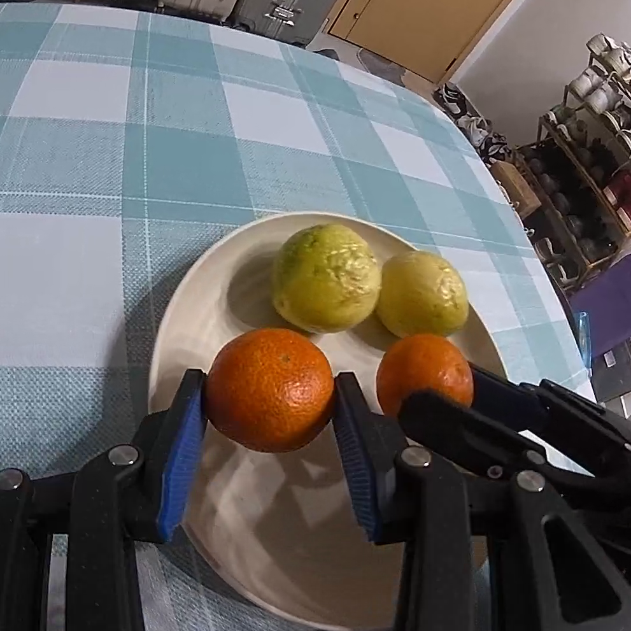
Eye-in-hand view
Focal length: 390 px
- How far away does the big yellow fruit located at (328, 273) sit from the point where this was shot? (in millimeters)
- Roughly 150 millimeters
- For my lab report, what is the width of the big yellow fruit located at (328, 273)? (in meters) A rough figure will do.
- Roughly 0.05 meters
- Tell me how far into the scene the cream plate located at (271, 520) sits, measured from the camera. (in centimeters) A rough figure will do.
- Roughly 13 centimeters
